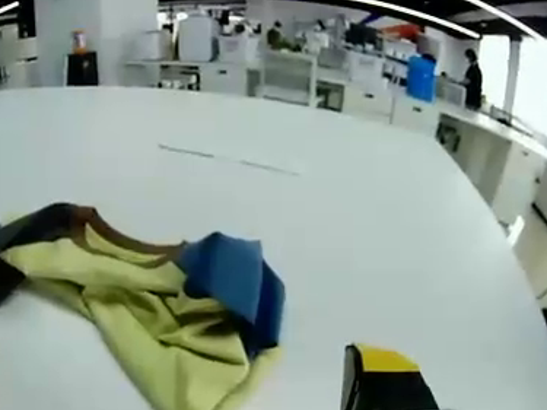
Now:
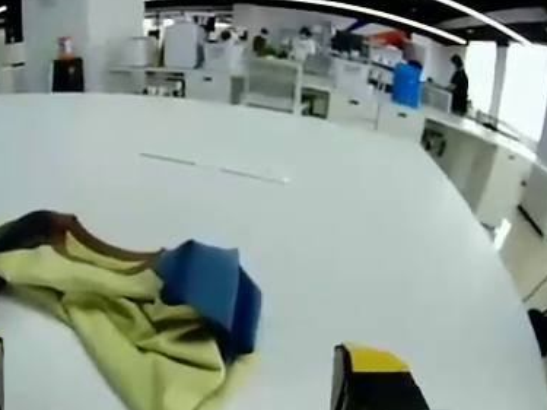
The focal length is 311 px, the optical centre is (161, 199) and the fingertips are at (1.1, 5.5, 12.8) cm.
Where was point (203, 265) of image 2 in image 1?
[227, 258]
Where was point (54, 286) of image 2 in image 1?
[74, 280]
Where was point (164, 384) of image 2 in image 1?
[187, 379]
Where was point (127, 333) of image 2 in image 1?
[149, 327]
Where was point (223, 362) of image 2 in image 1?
[247, 356]
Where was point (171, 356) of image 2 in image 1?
[194, 351]
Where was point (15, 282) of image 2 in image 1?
[33, 275]
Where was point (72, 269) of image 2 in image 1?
[92, 262]
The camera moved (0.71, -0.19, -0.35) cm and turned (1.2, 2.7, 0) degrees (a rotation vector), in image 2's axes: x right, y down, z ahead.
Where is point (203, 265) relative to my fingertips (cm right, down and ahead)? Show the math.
Same point in image 1: (227, 258)
Lens distortion: small
With the camera's turn undone = (227, 258) rotated by (-1.2, -2.7, 0) degrees = (212, 264)
Parallax in x = 212 - 203 = 9 px, too small to triangulate
Depth by eye: about 22.4 cm
Right of the camera: about 3.1 cm
Down from the camera: about 4.9 cm
Offset = (right, down, depth) - fingertips = (3.1, 4.9, 22.4) - (1.1, 5.5, 12.8) = (2.0, -0.6, 9.6) cm
Is that point where the fingertips would close? no
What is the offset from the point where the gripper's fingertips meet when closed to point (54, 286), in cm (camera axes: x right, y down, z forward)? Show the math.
Same point in image 1: (74, 280)
Lens distortion: small
With the camera's turn undone = (74, 280) rotated by (-1.2, -2.7, 0) degrees = (57, 288)
Parallax in x = 57 - 54 = 3 px, too small to triangulate
Depth by eye: about 26.6 cm
Right of the camera: about -9.8 cm
Down from the camera: about 8.0 cm
Offset = (right, down, depth) - fingertips = (-9.8, 8.0, 26.6) - (1.1, 5.5, 12.8) = (-10.9, 2.5, 13.8) cm
Is that point where the fingertips would close? no
